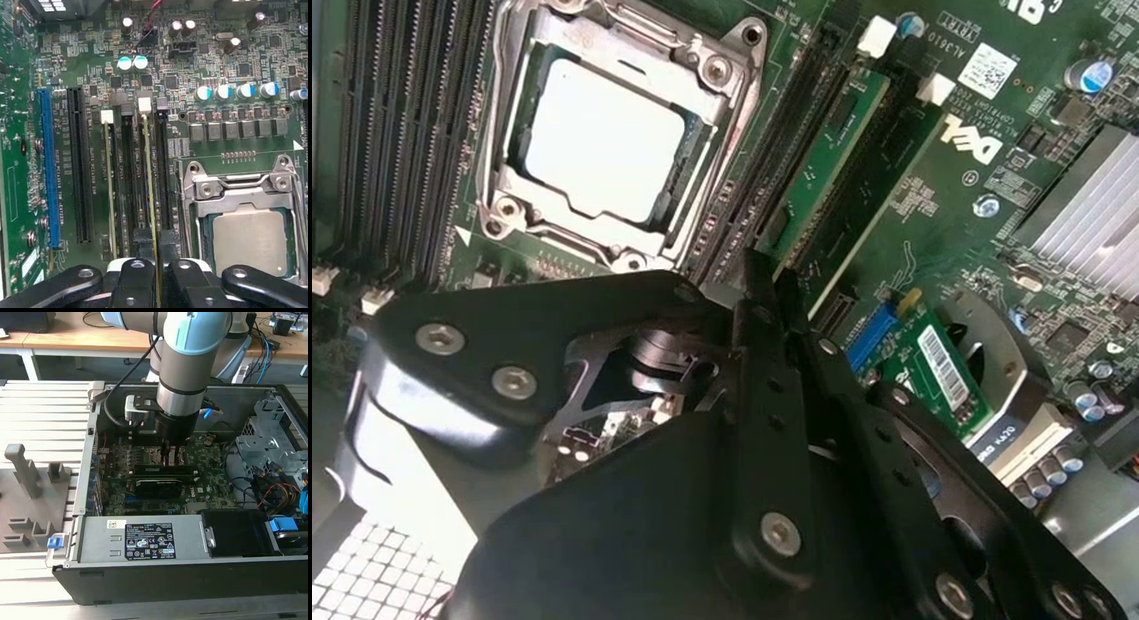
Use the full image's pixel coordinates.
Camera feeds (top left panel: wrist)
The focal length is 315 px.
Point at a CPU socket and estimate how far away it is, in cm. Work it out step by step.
Position in the image: (248, 233)
Edges: (184, 228), (305, 219)
Size in the image = sqrt((305 - 184)^2 + (228 - 219)^2) = 121 px
Actual size: about 7.5 cm
Depth = focal length * actual size / size in the image = 315 * 7.5 / 121 = 19.5 cm
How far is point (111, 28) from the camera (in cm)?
19.1
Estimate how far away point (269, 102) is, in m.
0.194
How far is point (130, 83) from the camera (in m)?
0.190
